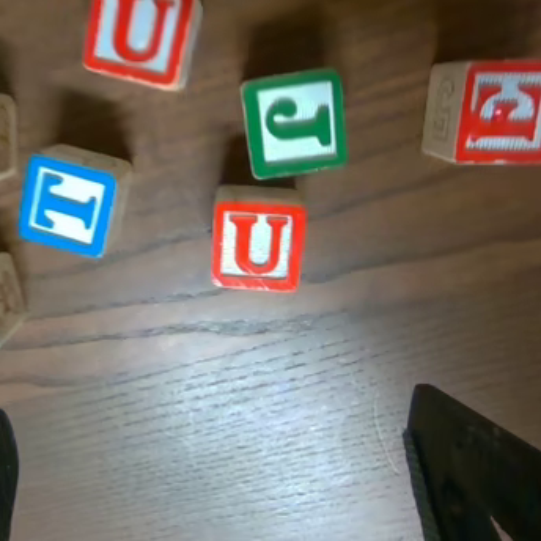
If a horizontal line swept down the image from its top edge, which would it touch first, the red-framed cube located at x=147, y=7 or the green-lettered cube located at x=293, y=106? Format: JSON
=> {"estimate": "the red-framed cube"}
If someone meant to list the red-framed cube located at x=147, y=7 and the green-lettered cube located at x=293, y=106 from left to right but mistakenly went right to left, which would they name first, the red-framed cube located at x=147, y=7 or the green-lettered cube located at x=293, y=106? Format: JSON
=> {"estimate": "the green-lettered cube"}
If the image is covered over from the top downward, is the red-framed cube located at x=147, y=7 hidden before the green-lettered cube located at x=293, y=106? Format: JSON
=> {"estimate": "yes"}
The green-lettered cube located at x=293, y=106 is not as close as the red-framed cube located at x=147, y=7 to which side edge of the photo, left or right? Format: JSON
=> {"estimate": "left"}
